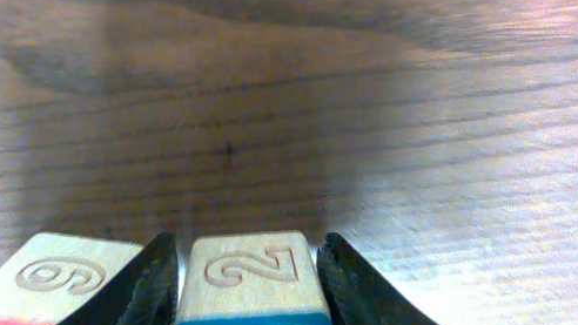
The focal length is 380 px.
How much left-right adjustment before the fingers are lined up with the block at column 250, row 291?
right by 0.2 cm
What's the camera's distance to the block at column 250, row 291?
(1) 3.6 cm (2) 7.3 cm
(2) 7.3 cm
